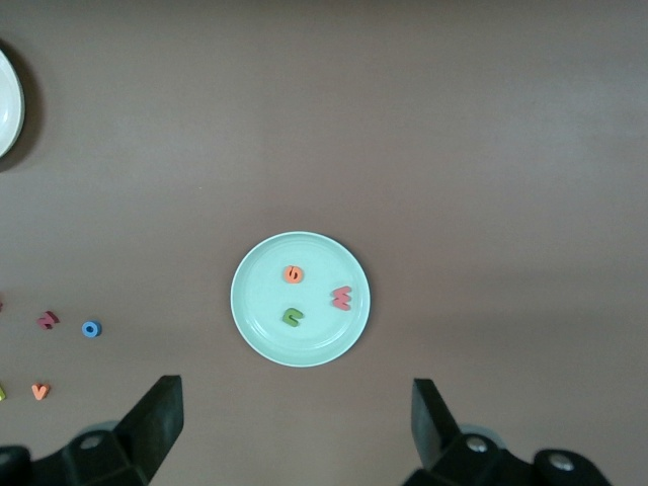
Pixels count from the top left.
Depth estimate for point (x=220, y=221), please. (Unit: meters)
0.572
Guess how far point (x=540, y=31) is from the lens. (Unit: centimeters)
51.9
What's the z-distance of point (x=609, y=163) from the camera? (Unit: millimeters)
537
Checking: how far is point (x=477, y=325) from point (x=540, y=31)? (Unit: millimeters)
413
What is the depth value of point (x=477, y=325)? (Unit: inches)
22.7
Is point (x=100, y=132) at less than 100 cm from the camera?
yes
